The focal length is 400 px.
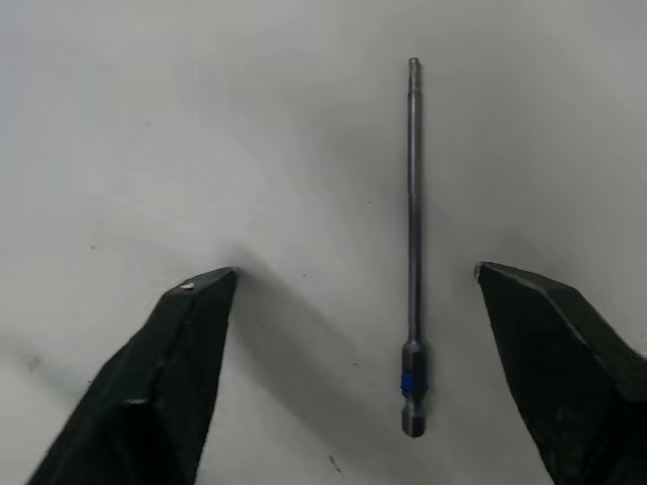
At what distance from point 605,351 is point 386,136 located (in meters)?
0.068

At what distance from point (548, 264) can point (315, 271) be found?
6.3 cm

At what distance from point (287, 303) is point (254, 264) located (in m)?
0.014

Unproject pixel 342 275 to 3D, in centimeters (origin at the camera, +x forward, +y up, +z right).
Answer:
(10.7, -0.9, 0.6)

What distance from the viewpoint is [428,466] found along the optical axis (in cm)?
11.1

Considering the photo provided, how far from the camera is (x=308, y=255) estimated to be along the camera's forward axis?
107 mm

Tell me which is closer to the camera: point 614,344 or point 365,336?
point 614,344

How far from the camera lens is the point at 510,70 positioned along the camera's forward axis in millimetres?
104

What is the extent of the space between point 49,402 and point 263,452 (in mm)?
61

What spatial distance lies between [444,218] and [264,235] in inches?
1.90

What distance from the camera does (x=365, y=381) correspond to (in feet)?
0.359

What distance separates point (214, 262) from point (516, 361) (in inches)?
2.97

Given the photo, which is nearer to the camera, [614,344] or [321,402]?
[614,344]

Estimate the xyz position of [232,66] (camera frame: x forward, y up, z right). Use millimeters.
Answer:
(102, 45, -23)

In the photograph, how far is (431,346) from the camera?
4.29 inches

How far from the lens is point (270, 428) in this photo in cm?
10.9

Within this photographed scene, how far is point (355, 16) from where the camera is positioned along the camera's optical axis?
0.333ft

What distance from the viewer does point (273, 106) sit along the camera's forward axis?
103 millimetres

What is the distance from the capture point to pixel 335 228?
0.349 ft

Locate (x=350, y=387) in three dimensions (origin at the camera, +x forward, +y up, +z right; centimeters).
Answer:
(10.9, -4.0, 0.8)

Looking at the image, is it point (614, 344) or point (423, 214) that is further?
point (423, 214)
